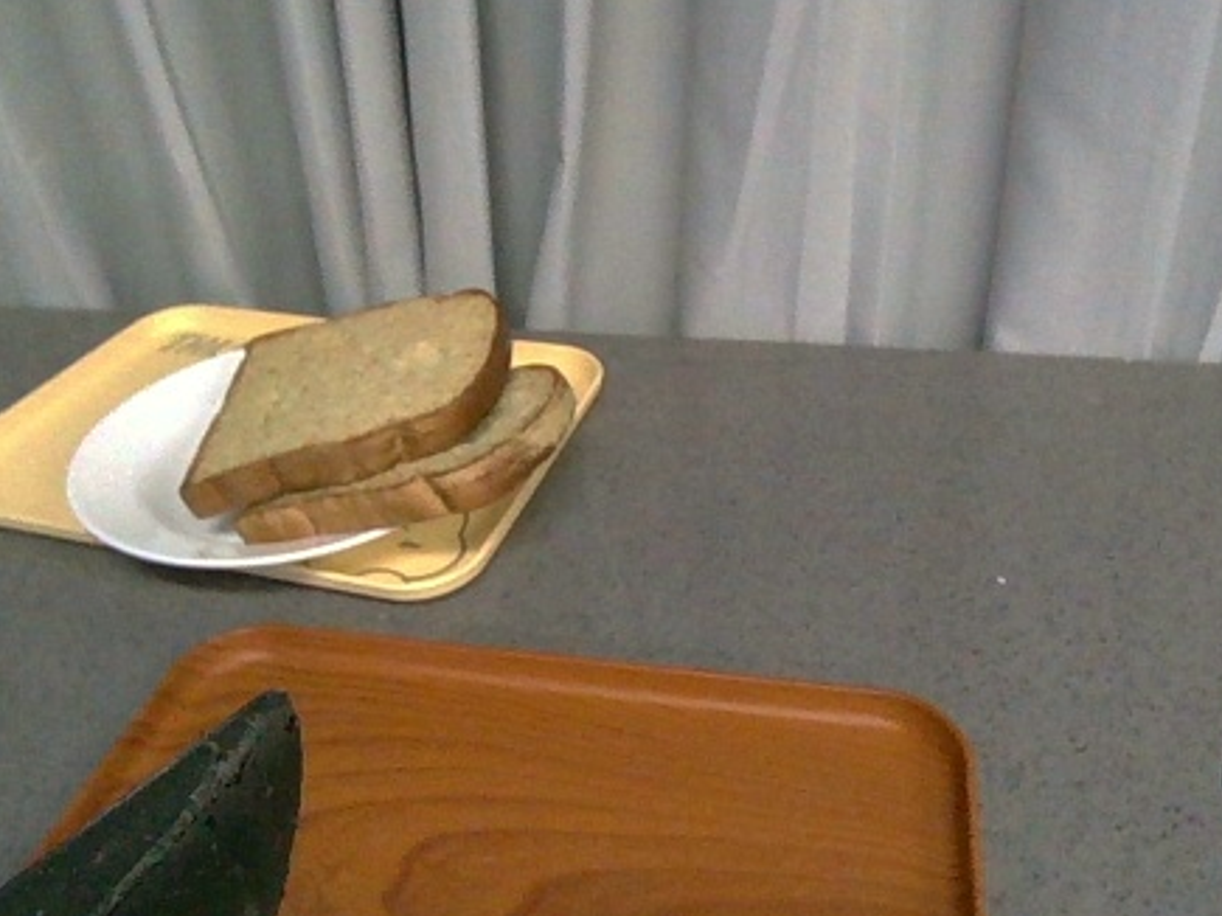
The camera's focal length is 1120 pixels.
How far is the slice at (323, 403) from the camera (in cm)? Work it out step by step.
Actual size ~ 14.1 cm
Endpoints: (206, 433), (506, 358)
Size in pixels = sqrt((506 - 206)**2 + (433 - 358)**2) = 309 px
Distance from the camera = focal length * actual size / size in pixels = 1120 * 14.1 / 309 = 51.1 cm
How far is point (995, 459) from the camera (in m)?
0.582
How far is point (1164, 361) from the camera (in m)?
0.664
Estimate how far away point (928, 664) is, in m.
0.454
